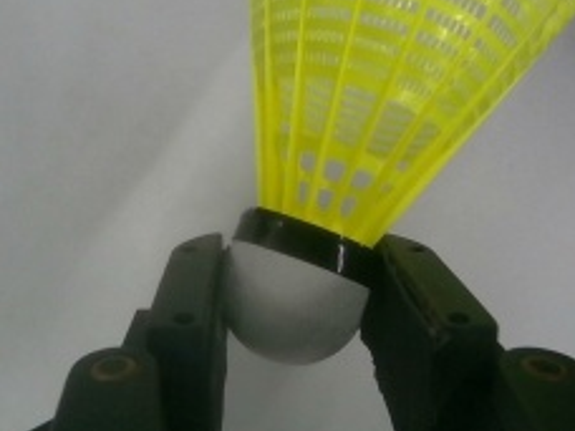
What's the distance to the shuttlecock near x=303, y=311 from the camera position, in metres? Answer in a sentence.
The shuttlecock near x=303, y=311 has a depth from the camera of 0.089 m.
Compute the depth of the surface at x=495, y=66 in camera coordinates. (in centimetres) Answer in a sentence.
From the viewpoint of this photo, the surface at x=495, y=66 is 8.7 cm away.
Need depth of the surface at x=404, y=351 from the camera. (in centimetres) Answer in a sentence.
In camera coordinates, the surface at x=404, y=351 has a depth of 8.2 cm.
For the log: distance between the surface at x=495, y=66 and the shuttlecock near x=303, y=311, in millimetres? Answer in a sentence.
The real-world distance between the surface at x=495, y=66 and the shuttlecock near x=303, y=311 is approximately 48 mm.
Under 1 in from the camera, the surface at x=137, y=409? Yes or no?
no
